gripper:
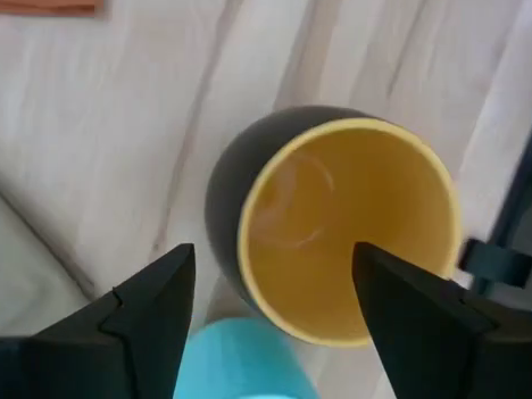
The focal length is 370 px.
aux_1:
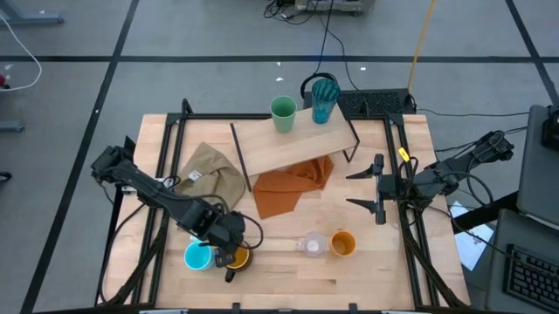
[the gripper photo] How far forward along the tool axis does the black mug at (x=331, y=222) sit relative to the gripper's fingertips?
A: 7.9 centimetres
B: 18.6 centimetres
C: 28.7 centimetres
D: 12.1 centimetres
D: 12.1 centimetres
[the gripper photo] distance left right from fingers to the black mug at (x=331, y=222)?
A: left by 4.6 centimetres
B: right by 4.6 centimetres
B: right by 4.6 centimetres
